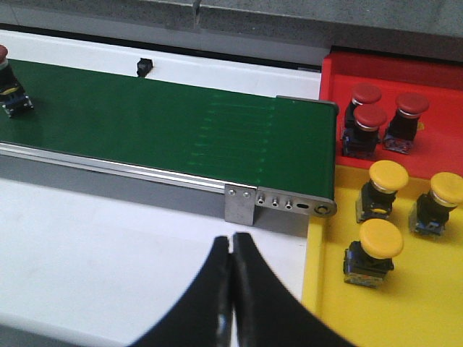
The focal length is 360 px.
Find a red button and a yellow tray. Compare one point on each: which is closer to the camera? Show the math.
Red button: pixel (412, 103), depth ≈ 43.3 cm
Yellow tray: pixel (415, 310), depth ≈ 34.6 cm
Compare the depths: 34.6 < 43.3
Answer: yellow tray
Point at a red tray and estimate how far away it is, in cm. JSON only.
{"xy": [436, 152], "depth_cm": 48.4}
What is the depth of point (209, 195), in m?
0.441
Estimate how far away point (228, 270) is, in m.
0.089
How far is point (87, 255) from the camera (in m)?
0.388
